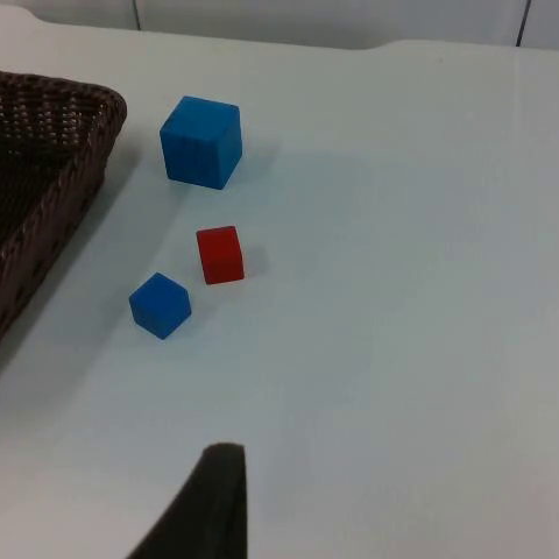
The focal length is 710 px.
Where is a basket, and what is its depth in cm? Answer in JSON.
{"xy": [56, 210], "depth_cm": 50.5}
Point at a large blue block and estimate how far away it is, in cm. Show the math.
Position in the image: (202, 141)
Opposite edges: (193, 185), (208, 100)
Span in the image = √((208 - 193)² + (185 - 100)²) = 86 px
True span ≈ 7.0 cm
Depth = focal length × true span / span in the image = 710 × 7.0 / 86 = 57.8 cm
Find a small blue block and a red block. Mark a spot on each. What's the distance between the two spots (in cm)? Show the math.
Small blue block: at (160, 305), depth ≈ 47.7 cm
Red block: at (219, 254), depth ≈ 50.5 cm
Difference across the image ≈ 5.2 cm
Depth difference = 50.5 - 47.7 = 2.8 cm
Total distance = √(difference across the image² + depth difference²) = √(5.2² + 2.8²) = 5.9 cm
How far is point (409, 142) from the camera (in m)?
0.625
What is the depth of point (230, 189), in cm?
59.4
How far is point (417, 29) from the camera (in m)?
0.741
